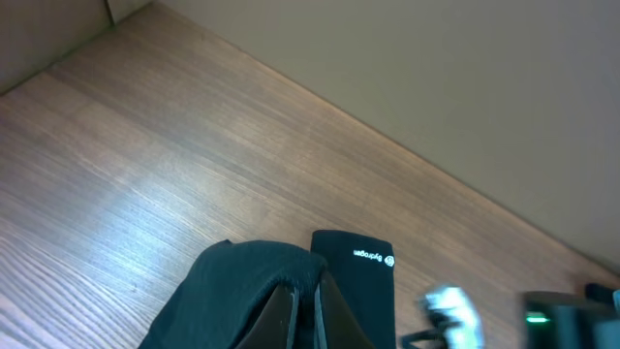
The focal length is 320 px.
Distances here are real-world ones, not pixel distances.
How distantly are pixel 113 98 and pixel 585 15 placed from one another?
0.704 meters

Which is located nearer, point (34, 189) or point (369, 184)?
point (34, 189)

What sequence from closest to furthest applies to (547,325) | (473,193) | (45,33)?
1. (547,325)
2. (45,33)
3. (473,193)

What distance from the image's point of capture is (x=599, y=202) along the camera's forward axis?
0.548 metres

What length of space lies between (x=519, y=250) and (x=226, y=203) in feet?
1.911

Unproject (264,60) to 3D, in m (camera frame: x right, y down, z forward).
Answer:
(-0.096, -0.243, 0.666)

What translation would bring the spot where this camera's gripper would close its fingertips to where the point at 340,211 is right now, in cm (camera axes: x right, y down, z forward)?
(5.5, 3.2, 47.3)

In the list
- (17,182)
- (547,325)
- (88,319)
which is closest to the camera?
(547,325)

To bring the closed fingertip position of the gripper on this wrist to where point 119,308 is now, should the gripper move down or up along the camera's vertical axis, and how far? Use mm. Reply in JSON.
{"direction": "down", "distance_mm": 145}

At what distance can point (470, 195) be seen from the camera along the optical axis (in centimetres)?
66.2

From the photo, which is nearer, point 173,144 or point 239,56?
point 173,144

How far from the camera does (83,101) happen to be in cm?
54.3

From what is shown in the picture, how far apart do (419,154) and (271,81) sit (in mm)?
351

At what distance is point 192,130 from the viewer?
1.868 feet

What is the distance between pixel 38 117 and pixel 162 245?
0.303 m

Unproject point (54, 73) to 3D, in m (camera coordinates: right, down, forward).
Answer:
(-0.455, -0.181, 0.554)

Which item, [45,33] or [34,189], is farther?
[45,33]

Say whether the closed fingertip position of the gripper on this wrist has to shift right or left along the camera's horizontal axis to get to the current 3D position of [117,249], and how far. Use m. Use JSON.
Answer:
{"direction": "left", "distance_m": 0.276}

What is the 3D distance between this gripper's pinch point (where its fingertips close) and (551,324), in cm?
27.7

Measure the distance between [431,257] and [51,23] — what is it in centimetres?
77.5

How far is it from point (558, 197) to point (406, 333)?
15.09 inches

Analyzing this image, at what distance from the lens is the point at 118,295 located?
42.3 cm

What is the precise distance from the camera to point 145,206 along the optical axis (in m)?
0.487

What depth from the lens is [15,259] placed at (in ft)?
1.355

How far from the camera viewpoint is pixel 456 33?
1.456ft

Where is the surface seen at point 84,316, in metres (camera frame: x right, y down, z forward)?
(-0.292, 0.183, 0.403)

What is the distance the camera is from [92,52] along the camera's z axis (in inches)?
23.42
